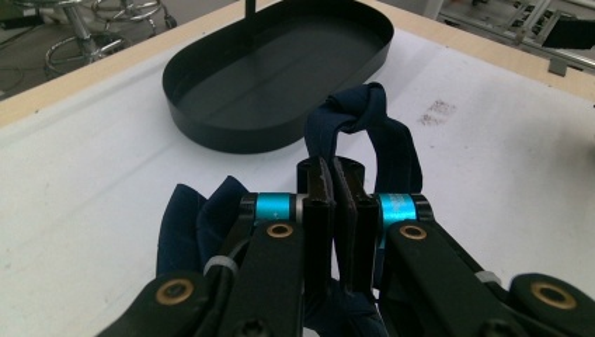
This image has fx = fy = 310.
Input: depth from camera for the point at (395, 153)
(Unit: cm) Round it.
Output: 14 cm.
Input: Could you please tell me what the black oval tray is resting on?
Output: The black oval tray is on a white-covered table.
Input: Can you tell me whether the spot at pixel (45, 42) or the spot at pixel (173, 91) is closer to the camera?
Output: The spot at pixel (173, 91).
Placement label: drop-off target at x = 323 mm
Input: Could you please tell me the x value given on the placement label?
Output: The placement label gives an x value of 323 mm.
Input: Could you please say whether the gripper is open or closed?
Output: The gripper looks closed or nearly closed, with its two fingers close together.
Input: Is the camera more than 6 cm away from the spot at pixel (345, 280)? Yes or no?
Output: Yes.
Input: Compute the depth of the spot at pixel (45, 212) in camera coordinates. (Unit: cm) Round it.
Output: 22 cm.
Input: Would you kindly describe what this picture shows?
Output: A black robotic gripper with bright blue parts is in front of some dark blue fabric, with a black oval tray on a white surface behind it and metal stools in the background.
